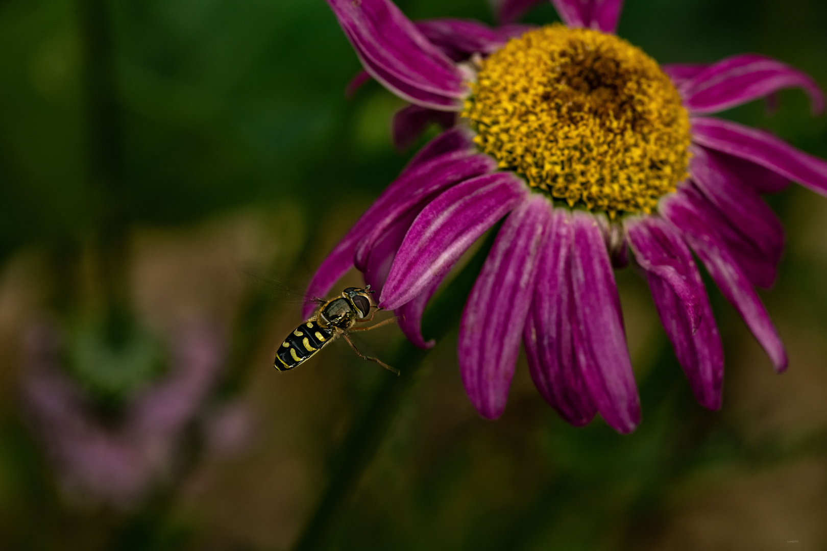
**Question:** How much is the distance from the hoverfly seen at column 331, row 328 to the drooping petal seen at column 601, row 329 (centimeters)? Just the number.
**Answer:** 2.8

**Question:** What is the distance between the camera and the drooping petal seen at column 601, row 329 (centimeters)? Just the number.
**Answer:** 10.9

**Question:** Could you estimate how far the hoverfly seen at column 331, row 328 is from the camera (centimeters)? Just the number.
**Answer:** 12.1

